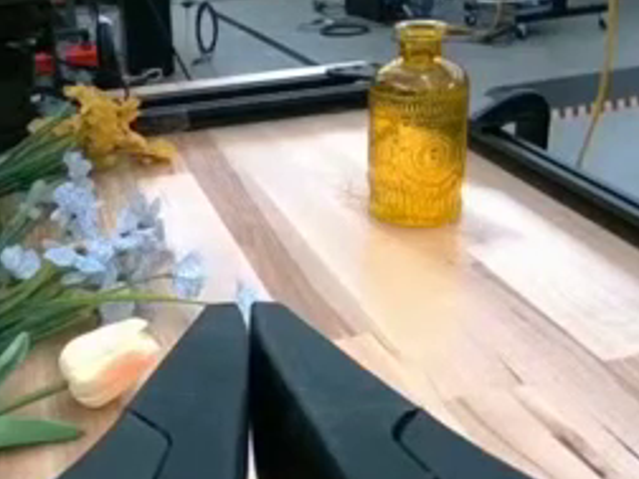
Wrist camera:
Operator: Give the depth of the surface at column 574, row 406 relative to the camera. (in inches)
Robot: About 15.1 inches.
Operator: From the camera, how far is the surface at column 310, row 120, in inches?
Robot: 29.2 inches, roughly.
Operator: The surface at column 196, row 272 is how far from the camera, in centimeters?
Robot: Roughly 45.7 centimeters from the viewpoint.
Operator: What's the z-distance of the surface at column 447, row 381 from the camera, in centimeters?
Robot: 39.5 centimeters from the camera.
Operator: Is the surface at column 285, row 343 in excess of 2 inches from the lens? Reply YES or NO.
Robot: YES
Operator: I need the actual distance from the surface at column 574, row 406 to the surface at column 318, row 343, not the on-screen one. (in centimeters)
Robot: About 31.7 centimeters apart.
